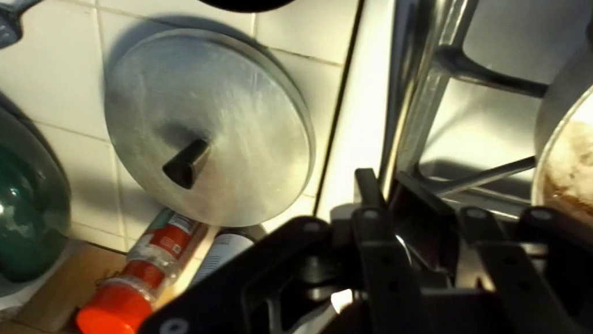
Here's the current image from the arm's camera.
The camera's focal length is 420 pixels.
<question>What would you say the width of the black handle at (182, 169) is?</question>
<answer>The span of the black handle at (182, 169) from edge to edge is 0.019 meters.</answer>
